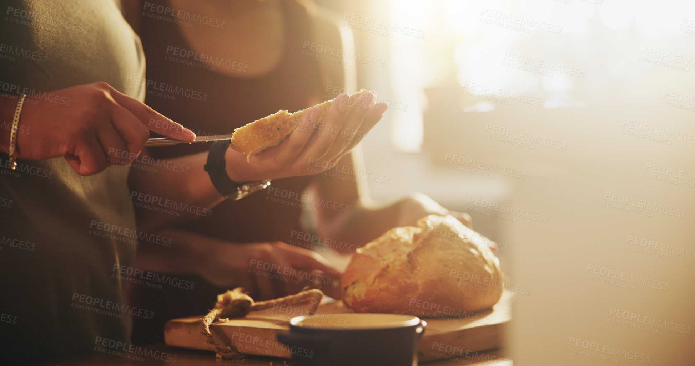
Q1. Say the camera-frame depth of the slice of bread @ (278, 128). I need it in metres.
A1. approx. 0.541 metres

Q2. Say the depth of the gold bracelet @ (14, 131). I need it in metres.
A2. approx. 0.471 metres

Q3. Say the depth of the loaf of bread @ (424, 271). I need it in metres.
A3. approx. 0.541 metres

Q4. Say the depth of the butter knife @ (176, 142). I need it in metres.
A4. approx. 0.447 metres

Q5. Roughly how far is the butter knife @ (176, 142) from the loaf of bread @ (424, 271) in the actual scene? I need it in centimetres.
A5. approx. 28.3 centimetres

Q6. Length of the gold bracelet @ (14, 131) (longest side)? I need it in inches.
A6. approx. 2.7 inches

